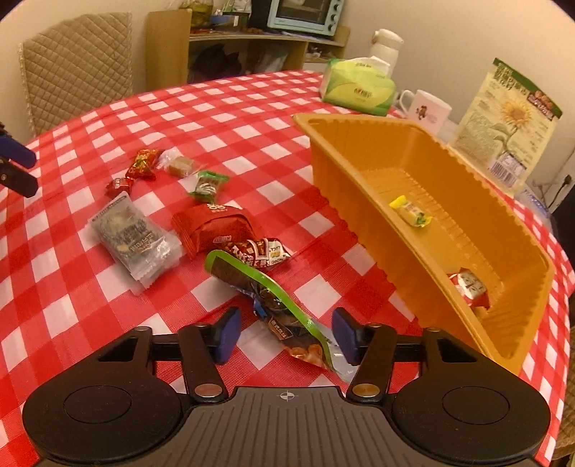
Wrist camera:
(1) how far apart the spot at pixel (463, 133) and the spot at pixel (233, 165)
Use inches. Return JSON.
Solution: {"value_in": 18.9}
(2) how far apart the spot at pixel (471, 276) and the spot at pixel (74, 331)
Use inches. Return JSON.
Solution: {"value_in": 12.4}
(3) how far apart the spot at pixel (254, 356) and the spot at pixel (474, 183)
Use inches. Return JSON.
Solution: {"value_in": 12.1}
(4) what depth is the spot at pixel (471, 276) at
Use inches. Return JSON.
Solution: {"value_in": 7.7}
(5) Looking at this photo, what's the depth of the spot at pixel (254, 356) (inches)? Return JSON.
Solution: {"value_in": 6.1}
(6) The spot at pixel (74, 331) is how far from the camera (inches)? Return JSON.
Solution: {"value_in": 5.3}
